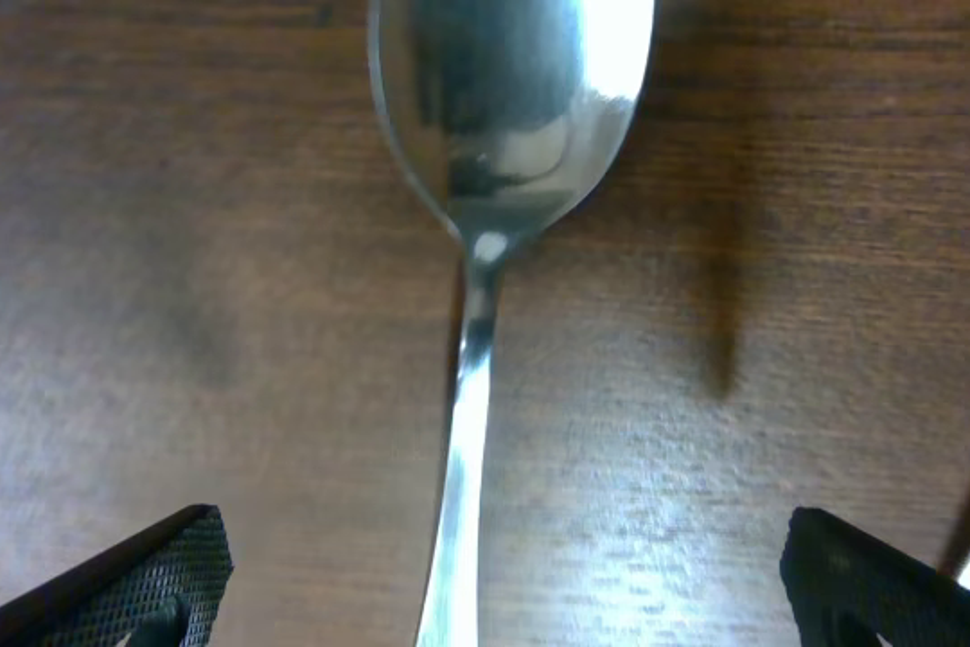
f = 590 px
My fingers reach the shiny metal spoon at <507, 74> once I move 0 cm right, 7 cm up and 3 cm forward.
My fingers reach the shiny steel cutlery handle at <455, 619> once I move 1 cm left, 5 cm down and 2 cm forward.
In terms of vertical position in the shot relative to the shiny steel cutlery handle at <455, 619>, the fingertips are further up.
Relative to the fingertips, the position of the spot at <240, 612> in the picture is lower.
